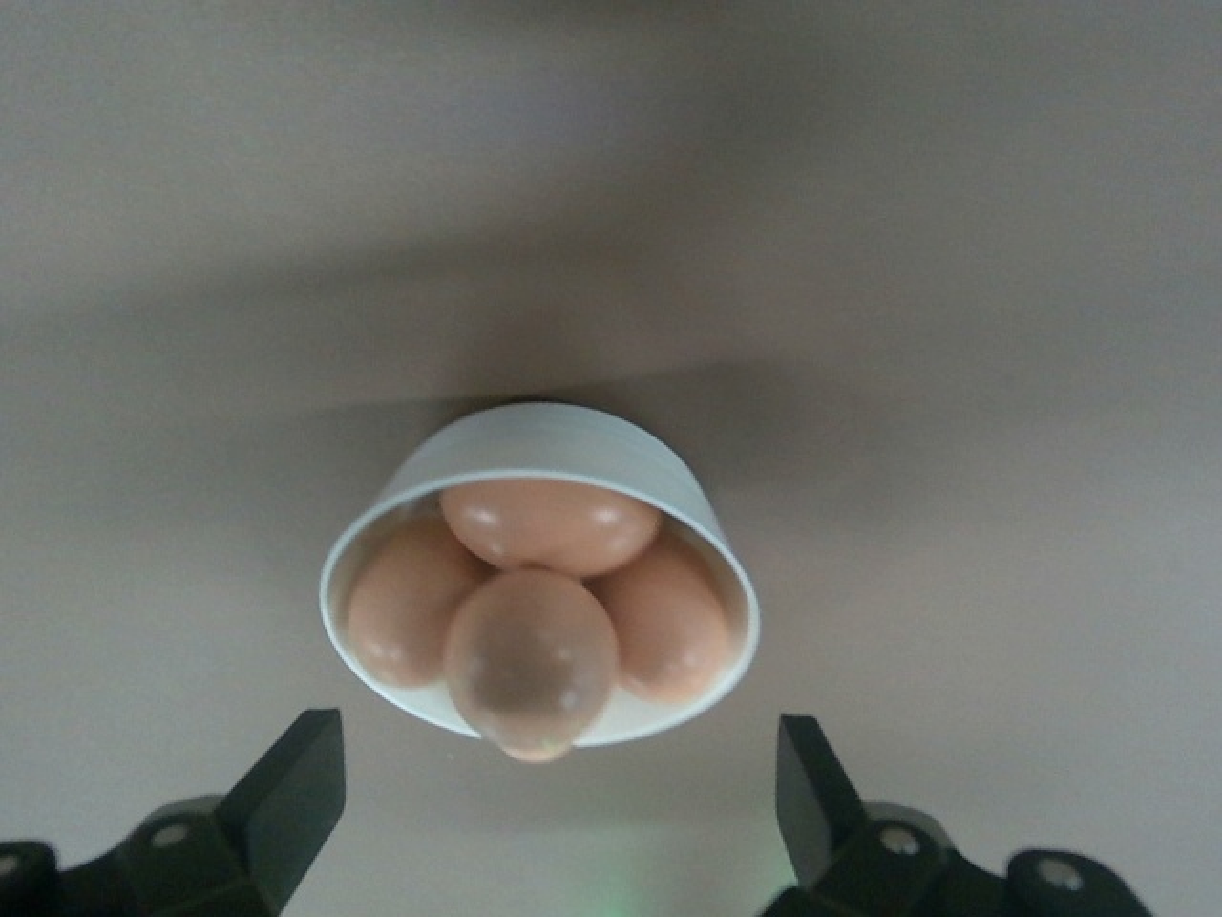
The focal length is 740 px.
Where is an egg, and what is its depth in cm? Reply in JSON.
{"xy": [566, 526], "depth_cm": 18.3}
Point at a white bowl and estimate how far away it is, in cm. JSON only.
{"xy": [537, 438], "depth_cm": 18.3}
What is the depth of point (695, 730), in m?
0.32
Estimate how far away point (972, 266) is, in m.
0.18
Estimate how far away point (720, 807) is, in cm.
36.6
